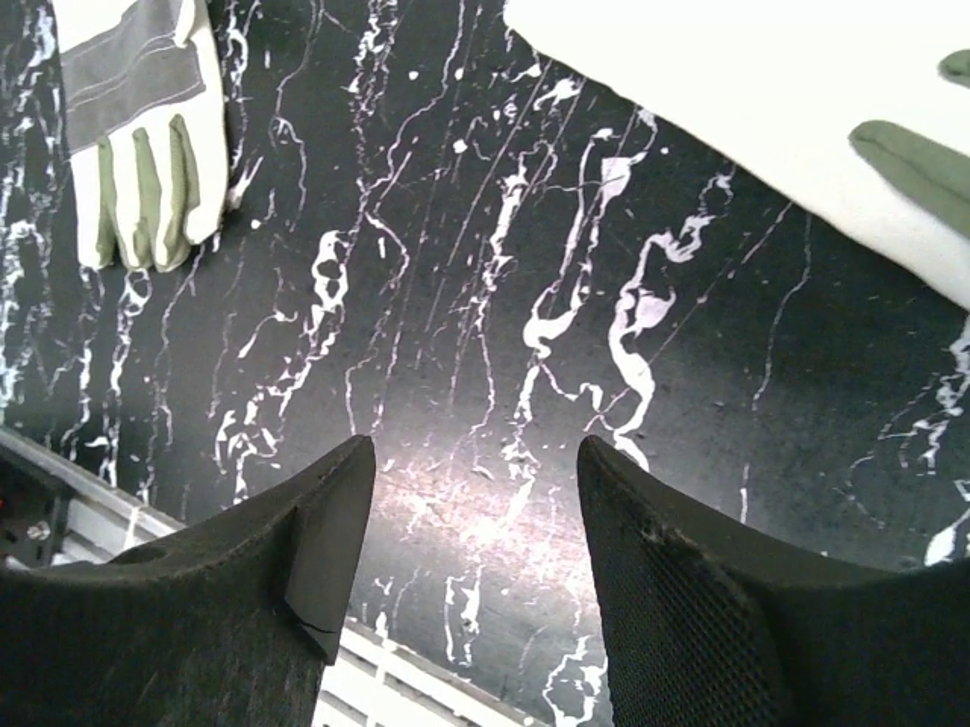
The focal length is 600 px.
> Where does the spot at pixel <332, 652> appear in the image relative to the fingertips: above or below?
below
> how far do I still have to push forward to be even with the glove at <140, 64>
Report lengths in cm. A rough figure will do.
31
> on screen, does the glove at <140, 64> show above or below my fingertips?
above
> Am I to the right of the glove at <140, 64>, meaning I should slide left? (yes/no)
yes
